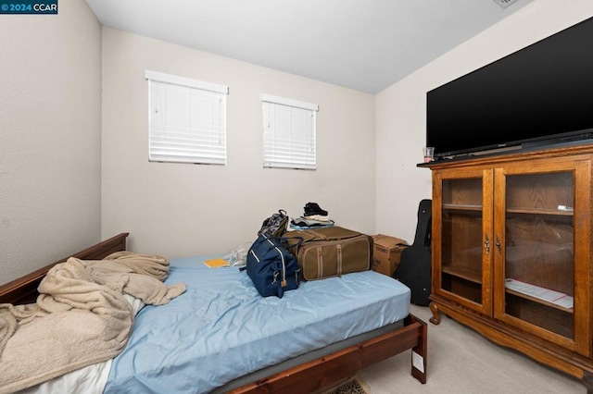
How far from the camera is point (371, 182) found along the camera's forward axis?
2998 mm

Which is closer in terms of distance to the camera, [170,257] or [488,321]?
[488,321]

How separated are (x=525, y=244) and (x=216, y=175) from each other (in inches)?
100

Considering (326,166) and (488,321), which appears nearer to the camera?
(488,321)

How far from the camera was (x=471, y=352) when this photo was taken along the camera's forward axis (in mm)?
1454

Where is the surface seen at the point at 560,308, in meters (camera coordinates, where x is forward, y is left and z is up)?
(1.18, -1.50, -0.63)

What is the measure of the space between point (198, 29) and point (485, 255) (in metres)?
2.90

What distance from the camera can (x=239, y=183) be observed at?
2.26m

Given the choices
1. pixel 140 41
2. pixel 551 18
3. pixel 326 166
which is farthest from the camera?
pixel 326 166

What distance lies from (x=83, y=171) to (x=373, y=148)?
312 cm

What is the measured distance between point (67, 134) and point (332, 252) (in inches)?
74.6

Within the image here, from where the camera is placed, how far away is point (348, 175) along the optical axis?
113 inches

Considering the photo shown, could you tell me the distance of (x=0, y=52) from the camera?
3.02 ft

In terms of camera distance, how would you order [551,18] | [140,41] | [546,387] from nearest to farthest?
[546,387]
[551,18]
[140,41]

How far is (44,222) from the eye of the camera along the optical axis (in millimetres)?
1142

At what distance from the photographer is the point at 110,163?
5.96 ft

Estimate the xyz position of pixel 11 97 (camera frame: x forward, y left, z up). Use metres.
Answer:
(0.96, 1.32, 0.46)

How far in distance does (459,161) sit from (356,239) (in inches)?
38.5

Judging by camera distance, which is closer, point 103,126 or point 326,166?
point 103,126

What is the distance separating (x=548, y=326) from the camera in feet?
4.04

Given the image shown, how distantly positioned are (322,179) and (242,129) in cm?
115

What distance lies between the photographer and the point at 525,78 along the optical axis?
145cm

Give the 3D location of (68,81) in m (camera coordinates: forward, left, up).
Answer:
(1.36, 1.50, 0.76)
